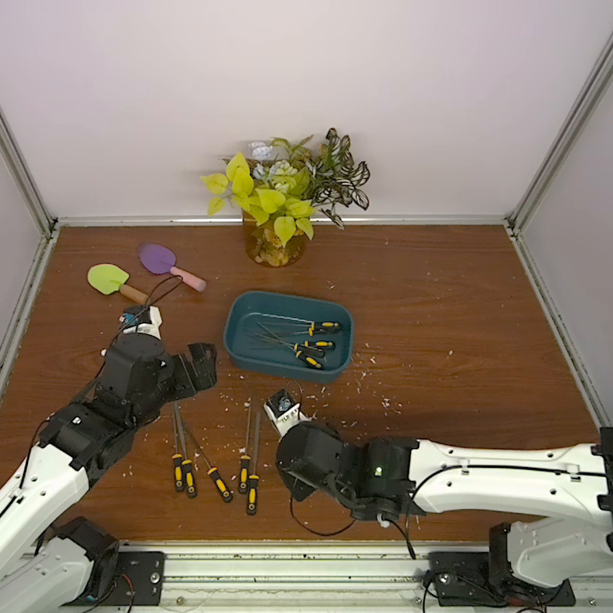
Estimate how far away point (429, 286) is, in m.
1.124
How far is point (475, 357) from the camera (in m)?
1.006
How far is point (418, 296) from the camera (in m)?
1.102
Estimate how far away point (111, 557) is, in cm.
66.8
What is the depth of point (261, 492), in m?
0.832
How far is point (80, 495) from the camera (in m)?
0.532
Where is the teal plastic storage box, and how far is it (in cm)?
(296, 340), 100.9 cm
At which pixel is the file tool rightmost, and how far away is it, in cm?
(322, 326), 101.0 cm
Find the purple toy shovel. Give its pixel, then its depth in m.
(157, 259), 1.171 m
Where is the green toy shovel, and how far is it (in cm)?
(107, 279), 113.4 cm
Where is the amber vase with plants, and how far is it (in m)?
(275, 228), 0.965 m
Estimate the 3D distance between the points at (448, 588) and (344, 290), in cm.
57.1
